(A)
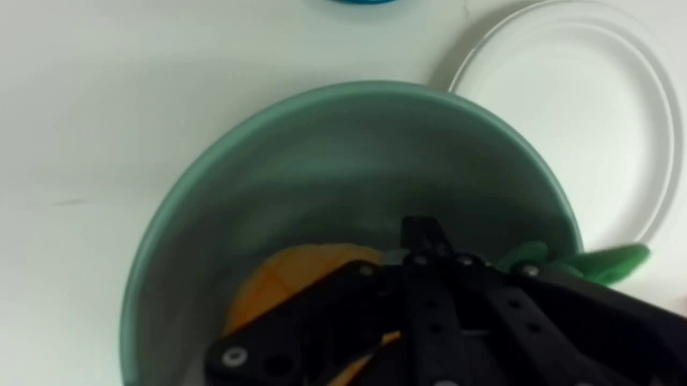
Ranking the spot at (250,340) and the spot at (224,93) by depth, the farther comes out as the spot at (224,93).
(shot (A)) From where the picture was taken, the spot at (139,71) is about 18.9 centimetres away.
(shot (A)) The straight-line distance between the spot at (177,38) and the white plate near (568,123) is 22.6 centimetres.
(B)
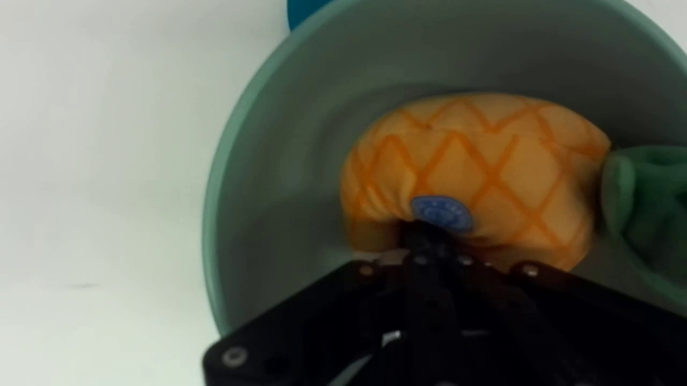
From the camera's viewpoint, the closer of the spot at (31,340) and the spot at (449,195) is the spot at (449,195).
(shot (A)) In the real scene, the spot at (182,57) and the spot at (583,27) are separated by 22.2 centimetres, point to point.
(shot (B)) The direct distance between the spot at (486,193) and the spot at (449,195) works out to 1.3 centimetres.
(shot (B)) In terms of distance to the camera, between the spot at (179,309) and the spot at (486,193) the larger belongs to the spot at (179,309).
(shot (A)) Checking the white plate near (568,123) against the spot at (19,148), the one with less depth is the spot at (19,148).
